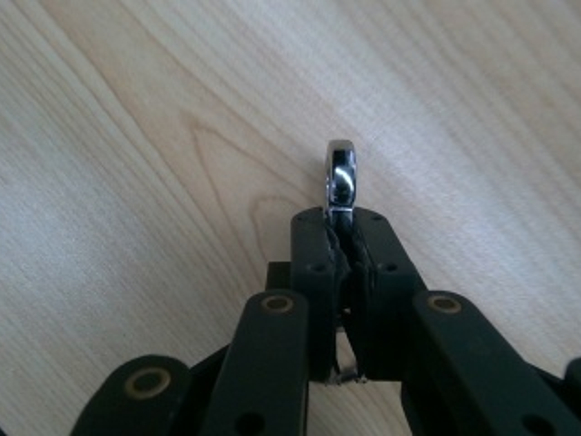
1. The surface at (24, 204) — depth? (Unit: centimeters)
Around 11.5 centimeters.
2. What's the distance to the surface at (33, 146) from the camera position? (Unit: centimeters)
The surface at (33, 146) sits about 11.5 centimeters away.
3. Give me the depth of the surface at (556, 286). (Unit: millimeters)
I'd say 117 millimeters.
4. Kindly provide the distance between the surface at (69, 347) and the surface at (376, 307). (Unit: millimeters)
I'd say 91 millimeters.
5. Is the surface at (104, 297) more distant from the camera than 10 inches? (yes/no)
no
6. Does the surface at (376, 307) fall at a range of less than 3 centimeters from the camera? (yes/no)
no
